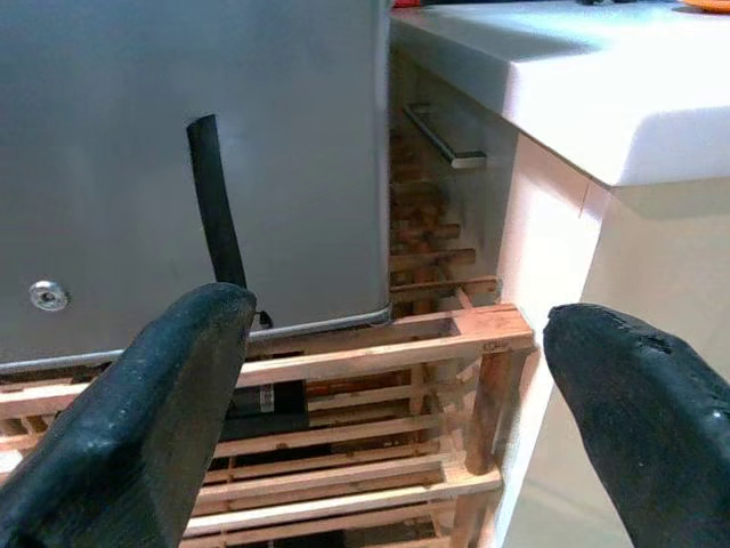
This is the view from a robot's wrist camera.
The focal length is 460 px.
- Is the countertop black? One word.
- No
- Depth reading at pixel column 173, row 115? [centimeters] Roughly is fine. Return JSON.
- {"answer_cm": 22}
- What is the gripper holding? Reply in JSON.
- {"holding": null}
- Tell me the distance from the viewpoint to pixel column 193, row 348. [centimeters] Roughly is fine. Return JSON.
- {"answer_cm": 7}
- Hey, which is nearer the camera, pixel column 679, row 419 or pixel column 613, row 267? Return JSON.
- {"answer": "pixel column 679, row 419"}
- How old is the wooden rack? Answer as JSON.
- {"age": null, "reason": "can't tell from the photo"}
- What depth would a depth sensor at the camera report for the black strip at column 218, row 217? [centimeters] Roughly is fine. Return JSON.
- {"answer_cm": 25}
